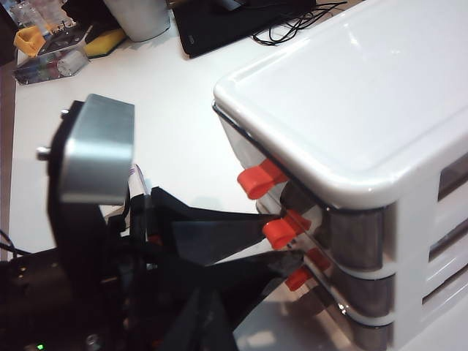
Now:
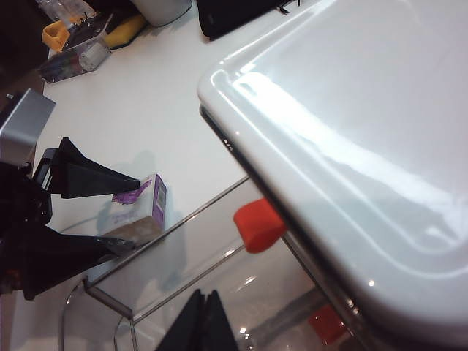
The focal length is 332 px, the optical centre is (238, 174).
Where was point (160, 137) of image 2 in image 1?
[145, 137]
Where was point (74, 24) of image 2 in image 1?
[51, 31]
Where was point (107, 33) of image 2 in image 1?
[86, 42]
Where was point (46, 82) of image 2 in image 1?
[18, 84]
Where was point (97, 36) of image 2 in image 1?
[76, 44]
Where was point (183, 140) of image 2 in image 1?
[168, 139]
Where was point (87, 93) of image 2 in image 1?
[65, 96]
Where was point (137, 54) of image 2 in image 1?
[116, 64]
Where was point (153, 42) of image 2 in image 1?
[133, 54]
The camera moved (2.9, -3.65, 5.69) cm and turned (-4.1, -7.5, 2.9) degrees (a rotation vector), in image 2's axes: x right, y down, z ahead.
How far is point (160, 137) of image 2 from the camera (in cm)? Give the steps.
In image 1: (145, 137)
Lens distortion: small
With the camera's turn undone = (145, 137) rotated by (4.1, 7.5, -2.9) degrees = (187, 118)
Parallax in x = 187 - 160 = 27 px
Pixels from centre = 187 - 238 = -51 px
Depth = (focal length × move right - pixels from centre × move ahead) / parallax = (332 × 2.9 - (-51) × 5.69) / 27 = (962.8 - (-290.19)) / 27 = 1252.99 / 27 = 46.4 cm
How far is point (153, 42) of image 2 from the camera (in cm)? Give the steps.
In image 1: (133, 54)
Lens distortion: small
With the camera's turn undone = (133, 54) rotated by (4.1, 7.5, -2.9) degrees = (171, 35)
Parallax in x = 171 - 153 = 18 px
Pixels from centre = 171 - 238 = -67 px
Depth = (focal length × move right - pixels from centre × move ahead) / parallax = (332 × 2.9 - (-67) × 5.69) / 18 = (962.8 - (-381.23)) / 18 = 1344.03 / 18 = 74.7 cm
